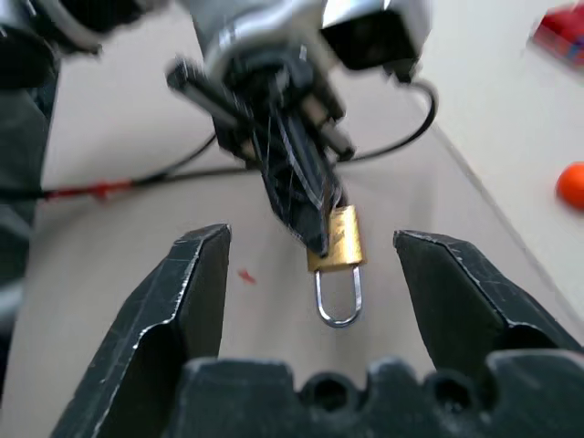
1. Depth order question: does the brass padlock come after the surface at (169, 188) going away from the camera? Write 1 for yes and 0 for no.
0
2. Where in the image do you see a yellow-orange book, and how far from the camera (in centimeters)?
I don't see any yellow-orange book in this image.
